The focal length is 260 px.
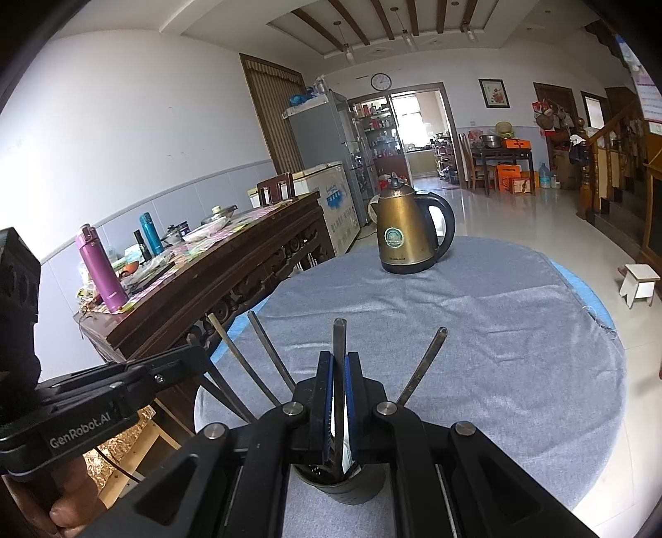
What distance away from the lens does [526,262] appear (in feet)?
1.675

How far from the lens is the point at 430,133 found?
150.82 inches

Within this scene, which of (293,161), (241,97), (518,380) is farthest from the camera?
(293,161)

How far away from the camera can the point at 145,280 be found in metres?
0.546

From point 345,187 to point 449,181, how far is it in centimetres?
284.6

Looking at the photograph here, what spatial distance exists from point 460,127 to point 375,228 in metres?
2.749

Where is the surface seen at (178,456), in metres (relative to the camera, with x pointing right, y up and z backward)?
(-0.044, -0.047, -0.051)

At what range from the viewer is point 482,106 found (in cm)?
297.3

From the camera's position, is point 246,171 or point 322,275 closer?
point 322,275

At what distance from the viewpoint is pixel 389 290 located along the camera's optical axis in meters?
0.582

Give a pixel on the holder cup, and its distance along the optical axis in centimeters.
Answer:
(348,482), 16.7 centimeters

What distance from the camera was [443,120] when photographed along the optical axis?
357.8cm

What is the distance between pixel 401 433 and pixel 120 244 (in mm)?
1603

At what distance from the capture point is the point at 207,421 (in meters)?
0.366

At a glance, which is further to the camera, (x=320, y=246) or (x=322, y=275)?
(x=320, y=246)

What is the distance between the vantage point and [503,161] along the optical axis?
10.345ft

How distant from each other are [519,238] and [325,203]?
5.956 feet

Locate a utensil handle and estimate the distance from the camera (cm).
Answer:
(340, 356), 11.9 cm

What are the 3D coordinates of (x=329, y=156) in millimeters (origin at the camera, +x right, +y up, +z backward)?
(-75, 1639, -2769)
